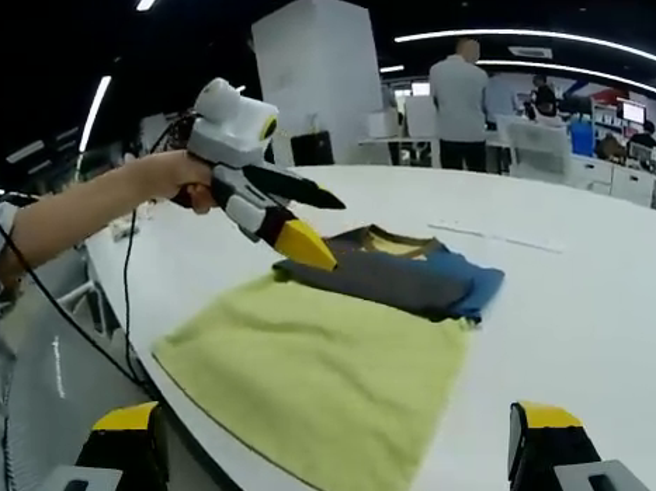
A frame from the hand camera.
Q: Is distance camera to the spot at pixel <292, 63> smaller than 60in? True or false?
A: false
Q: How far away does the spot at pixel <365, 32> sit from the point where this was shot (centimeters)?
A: 298.7
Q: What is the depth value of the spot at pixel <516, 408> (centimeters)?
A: 8.8
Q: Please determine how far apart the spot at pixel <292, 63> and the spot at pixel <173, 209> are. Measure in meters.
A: 2.435
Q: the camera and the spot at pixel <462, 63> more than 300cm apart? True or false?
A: false
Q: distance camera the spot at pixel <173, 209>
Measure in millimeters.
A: 1312
